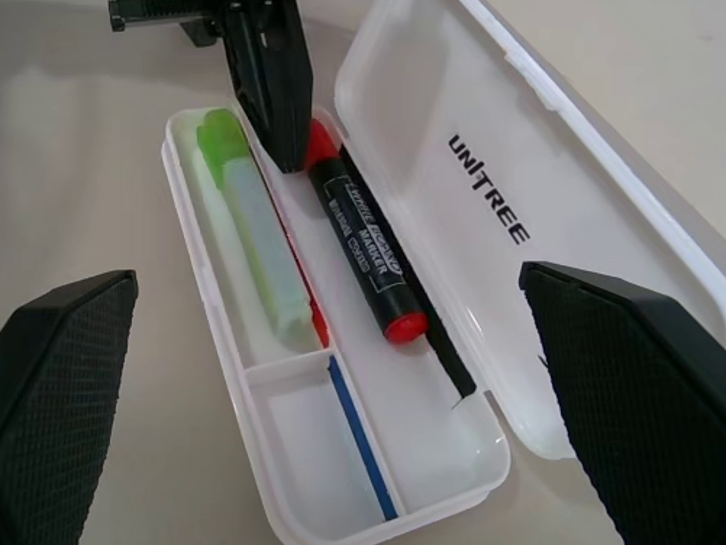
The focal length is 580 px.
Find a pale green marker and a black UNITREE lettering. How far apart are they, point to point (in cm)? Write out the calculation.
Pale green marker: at (219, 135), depth ≈ 27.2 cm
Black UNITREE lettering: at (474, 167), depth ≈ 21.5 cm
Difference in the image plane ≈ 10.4 cm
Depth difference = 27.2 − 21.5 = 5.7 cm
Total distance = √(difference in the image plane² + depth difference²) = √(10.4² + 5.7²) = 11.9 cm
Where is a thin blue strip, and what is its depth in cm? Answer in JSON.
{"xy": [345, 399], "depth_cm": 21.5}
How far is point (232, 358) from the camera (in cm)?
20.8
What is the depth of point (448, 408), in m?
0.223
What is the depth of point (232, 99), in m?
0.325
